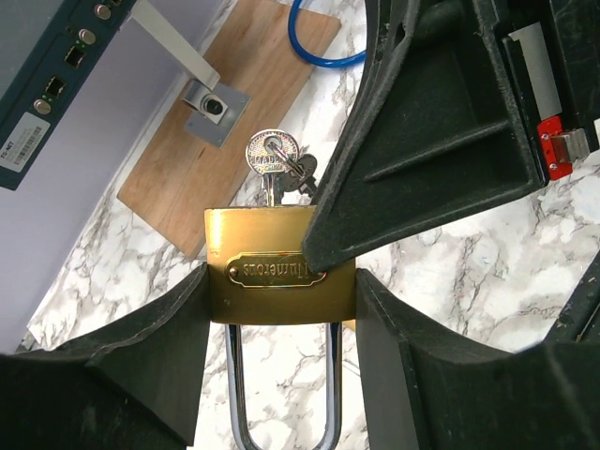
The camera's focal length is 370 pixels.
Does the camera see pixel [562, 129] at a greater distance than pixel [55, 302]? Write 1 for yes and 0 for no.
0
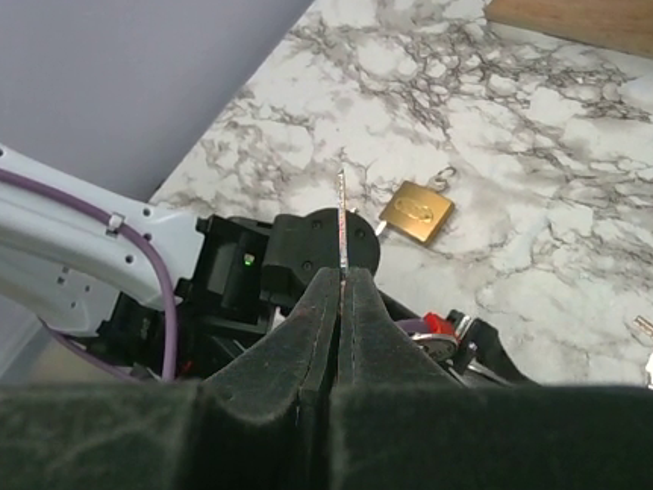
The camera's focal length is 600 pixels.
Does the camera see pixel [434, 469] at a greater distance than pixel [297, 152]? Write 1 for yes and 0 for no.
0
